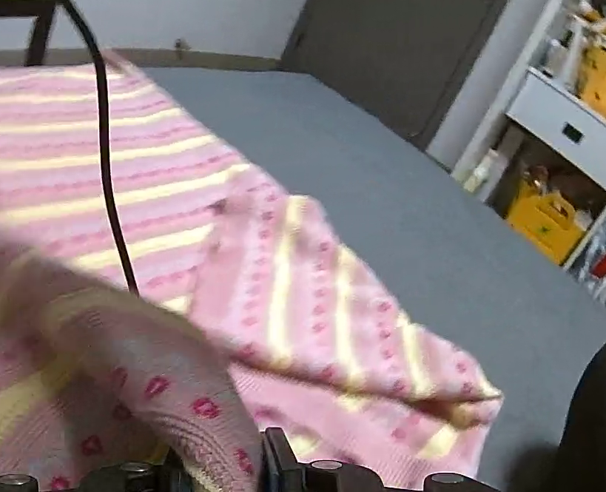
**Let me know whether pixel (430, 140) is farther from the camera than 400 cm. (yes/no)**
no

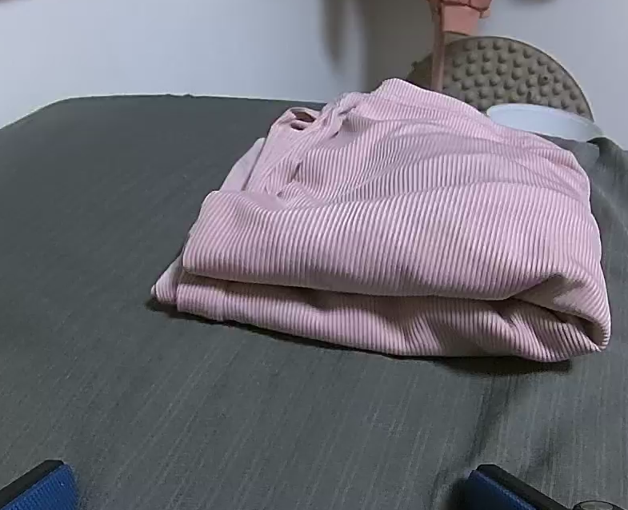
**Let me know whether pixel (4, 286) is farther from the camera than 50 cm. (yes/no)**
no

